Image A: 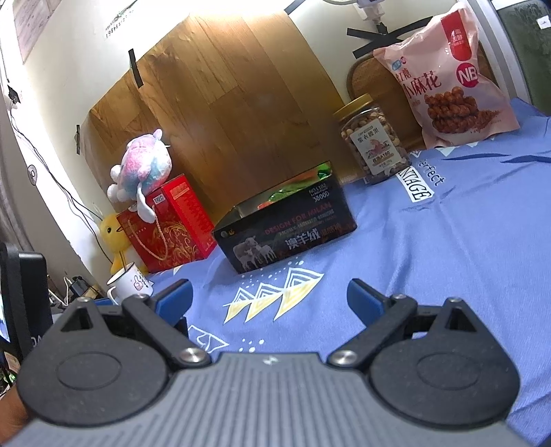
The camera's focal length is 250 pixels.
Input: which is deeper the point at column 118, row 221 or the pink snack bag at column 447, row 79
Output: The point at column 118, row 221.
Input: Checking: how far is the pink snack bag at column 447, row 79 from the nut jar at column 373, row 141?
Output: 177 millimetres.
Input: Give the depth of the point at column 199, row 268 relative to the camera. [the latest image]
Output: 489 millimetres.
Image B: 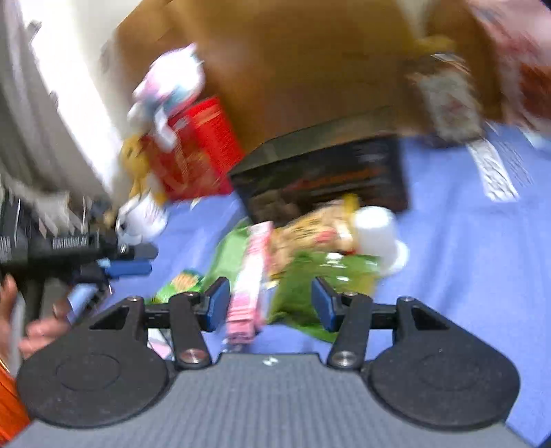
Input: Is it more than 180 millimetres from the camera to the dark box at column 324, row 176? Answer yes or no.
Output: Yes.
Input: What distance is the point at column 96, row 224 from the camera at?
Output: 732 millimetres.
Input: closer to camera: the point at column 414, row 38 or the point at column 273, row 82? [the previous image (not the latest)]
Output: The point at column 414, row 38.
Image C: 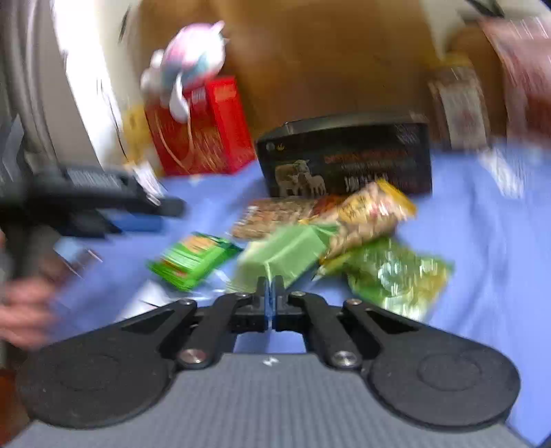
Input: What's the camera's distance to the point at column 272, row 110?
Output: 504 millimetres.
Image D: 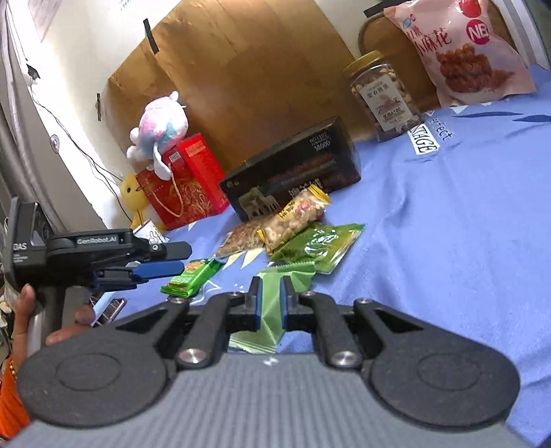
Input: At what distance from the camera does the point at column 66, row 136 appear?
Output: 702 millimetres.
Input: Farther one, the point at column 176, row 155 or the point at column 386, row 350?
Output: The point at column 176, row 155.
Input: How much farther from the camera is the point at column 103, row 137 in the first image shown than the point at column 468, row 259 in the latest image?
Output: 489 millimetres.
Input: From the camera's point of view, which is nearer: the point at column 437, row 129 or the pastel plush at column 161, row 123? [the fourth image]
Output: The point at column 437, row 129.
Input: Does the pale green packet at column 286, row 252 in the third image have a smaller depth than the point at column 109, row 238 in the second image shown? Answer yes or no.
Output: Yes.
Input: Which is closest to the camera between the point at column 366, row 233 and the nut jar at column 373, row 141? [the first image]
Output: The point at column 366, row 233.
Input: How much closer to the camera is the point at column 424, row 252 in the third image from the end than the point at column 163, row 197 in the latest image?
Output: 446 millimetres.
